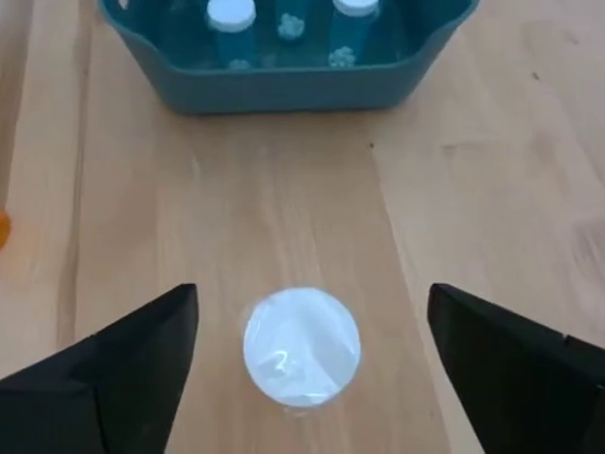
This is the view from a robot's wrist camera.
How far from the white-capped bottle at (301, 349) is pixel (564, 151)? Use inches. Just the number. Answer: 9.2
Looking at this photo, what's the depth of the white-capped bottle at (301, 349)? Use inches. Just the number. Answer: 6.0
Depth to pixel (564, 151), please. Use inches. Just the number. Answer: 11.0
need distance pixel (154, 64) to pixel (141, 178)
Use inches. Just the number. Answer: 2.8
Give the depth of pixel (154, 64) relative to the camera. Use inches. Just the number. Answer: 8.7
